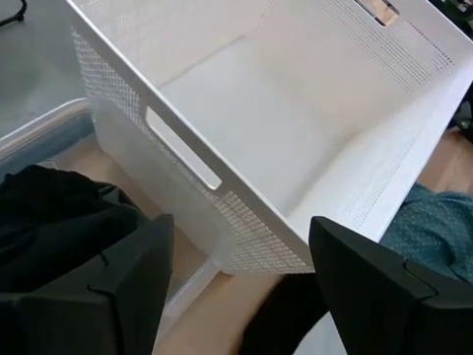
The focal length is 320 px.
Measured only along the gripper's pointing direction, how far away from the fingertips is the black cloth at pixel column 294, row 307? 21.3 centimetres
The black garment at pixel column 52, row 216 — how far ahead of the fingertips along the approach axis? 11.7 centimetres
Relative to my fingertips, how far to the side is the black garment at pixel column 52, row 216? 13.1 centimetres to the left
